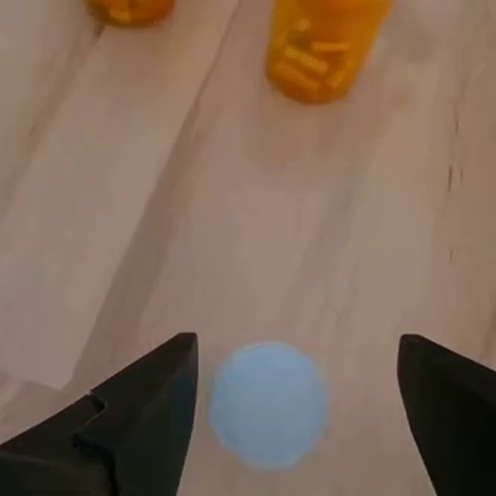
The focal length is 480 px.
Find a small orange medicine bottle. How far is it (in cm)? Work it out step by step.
Pixel: (323, 28)
Edges: (268, 51), (367, 51)
Span in the image = 367 - 268 = 99 px
Real span ≈ 3.8 cm
Distance = focal length · real span / span in the image = 480 · 3.8 / 99 = 18.4 cm
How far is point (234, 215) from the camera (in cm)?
18.0
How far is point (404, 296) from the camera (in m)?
0.178
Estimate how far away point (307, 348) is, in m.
0.170
